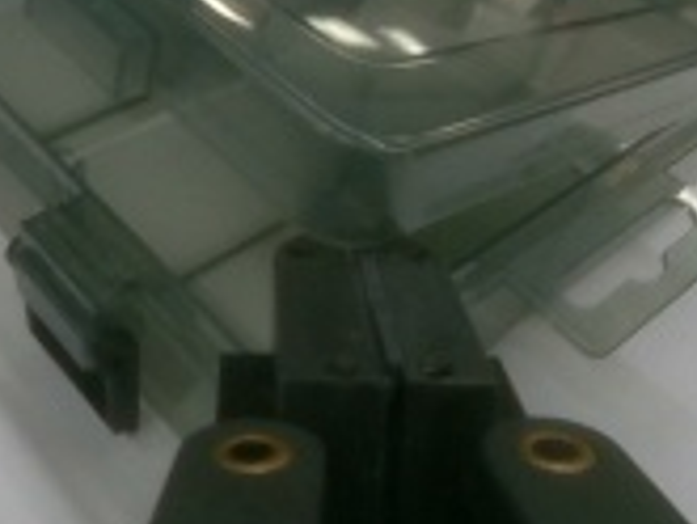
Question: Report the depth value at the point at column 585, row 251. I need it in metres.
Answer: Approximately 0.140 m

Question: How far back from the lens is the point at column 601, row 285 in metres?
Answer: Approximately 0.141 m

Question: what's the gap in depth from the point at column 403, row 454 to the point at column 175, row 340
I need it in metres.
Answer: Approximately 0.030 m

